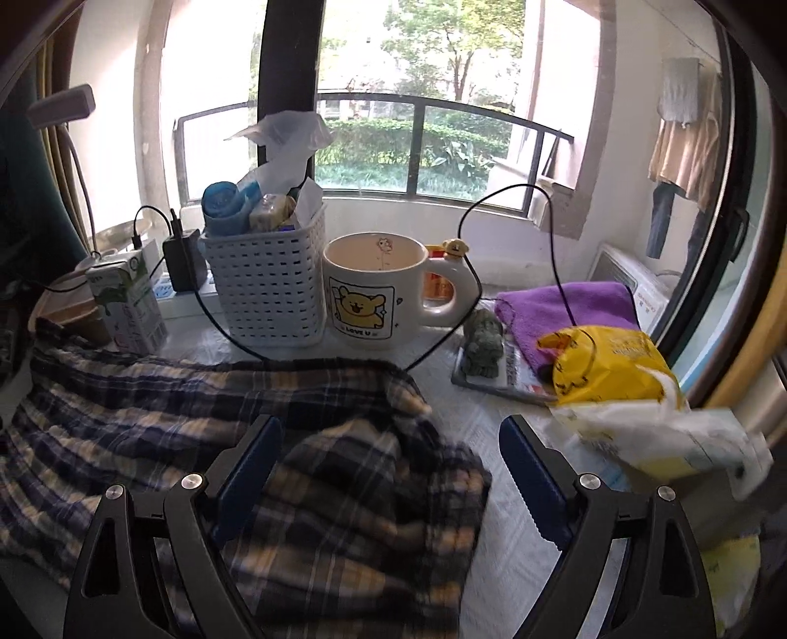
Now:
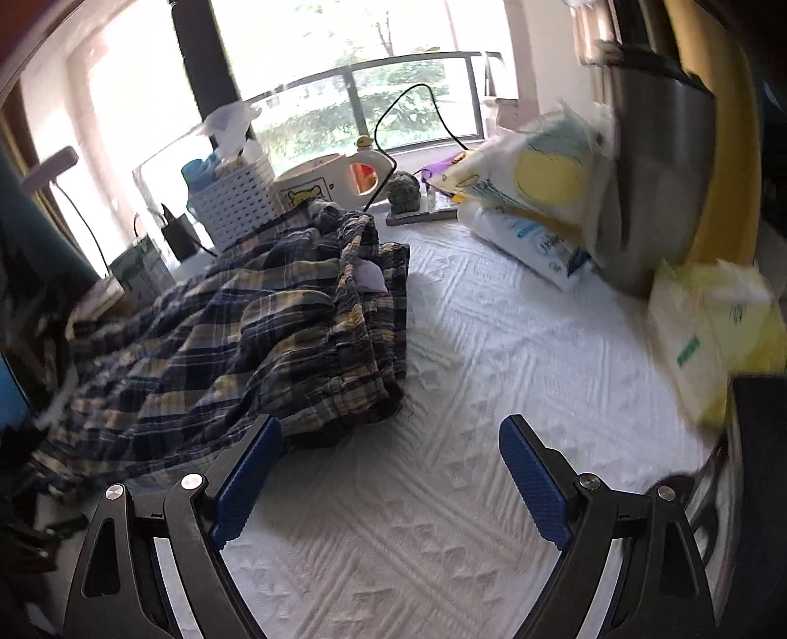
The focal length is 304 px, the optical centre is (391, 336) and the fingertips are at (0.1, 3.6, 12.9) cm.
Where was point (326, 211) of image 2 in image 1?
[422, 429]
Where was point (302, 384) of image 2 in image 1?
out of view
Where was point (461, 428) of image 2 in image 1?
out of view
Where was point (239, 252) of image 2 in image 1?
[266, 392]
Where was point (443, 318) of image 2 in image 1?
[501, 576]
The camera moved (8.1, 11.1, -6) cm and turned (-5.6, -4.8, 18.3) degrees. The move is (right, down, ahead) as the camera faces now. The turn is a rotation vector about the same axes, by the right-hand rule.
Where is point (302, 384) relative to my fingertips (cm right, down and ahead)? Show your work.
Same point in image 1: out of view, so can't triangulate
Depth ≈ 13.4 cm
Right of the camera ≈ -4.1 cm
Down from the camera ≈ 2.2 cm
From the fingertips = (right, down, depth) − fingertips = (-4.1, 2.2, 13.4) − (0.1, 3.6, 12.9) = (-4.2, -1.4, 0.5) cm
If I closed now, would that point be between the fingertips? maybe
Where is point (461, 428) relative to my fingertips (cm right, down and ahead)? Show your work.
Same point in image 1: out of view, so can't triangulate
Depth ≈ 13.6 cm
Right of the camera ≈ 3.3 cm
Down from the camera ≈ 4.3 cm
From the fingertips = (right, down, depth) − fingertips = (3.3, 4.3, 13.6) − (0.1, 3.6, 12.9) = (3.2, 0.7, 0.7) cm
If I closed now, would that point be between the fingertips? maybe
